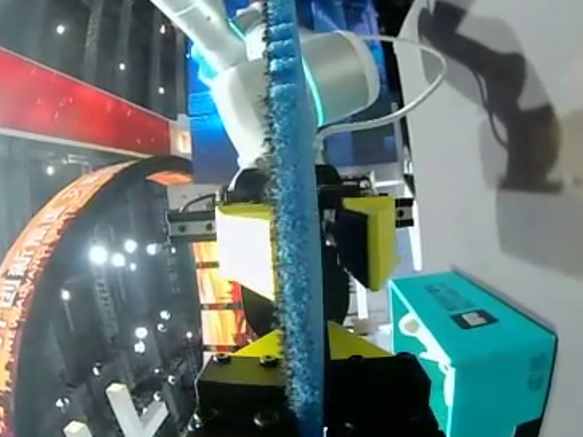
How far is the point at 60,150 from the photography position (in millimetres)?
4263

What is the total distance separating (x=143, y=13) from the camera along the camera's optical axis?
18.447 feet

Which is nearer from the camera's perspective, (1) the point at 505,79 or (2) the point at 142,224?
(1) the point at 505,79

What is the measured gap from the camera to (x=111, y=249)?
16.837ft

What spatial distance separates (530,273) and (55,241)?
4909 mm

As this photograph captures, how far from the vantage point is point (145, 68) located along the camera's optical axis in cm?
585.2

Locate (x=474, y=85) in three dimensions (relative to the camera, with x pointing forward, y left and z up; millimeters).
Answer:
(443, -281, 205)

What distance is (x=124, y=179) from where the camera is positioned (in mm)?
5180

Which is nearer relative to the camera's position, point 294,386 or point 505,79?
point 294,386

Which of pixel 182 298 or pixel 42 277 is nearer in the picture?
pixel 42 277

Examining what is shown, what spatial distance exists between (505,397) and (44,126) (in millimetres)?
5011

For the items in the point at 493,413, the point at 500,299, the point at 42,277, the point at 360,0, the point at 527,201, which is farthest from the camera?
the point at 42,277

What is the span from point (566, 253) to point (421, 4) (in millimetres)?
586

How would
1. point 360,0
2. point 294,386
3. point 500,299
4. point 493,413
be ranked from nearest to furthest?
point 294,386, point 493,413, point 500,299, point 360,0

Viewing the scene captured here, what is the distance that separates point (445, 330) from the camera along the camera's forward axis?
1.276 feet

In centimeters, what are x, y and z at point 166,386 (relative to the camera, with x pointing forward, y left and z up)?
(577.3, 251.9, -327.7)

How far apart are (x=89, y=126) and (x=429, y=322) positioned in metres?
5.304

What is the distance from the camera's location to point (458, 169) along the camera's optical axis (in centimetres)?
56.6

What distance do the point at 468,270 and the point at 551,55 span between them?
16.75 inches

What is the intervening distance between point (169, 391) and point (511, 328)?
272.80 inches

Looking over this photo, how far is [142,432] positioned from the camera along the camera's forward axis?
436.1cm

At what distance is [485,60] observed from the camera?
0.389 meters

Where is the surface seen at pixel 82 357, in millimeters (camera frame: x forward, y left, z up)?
(4180, 3245, -2136)
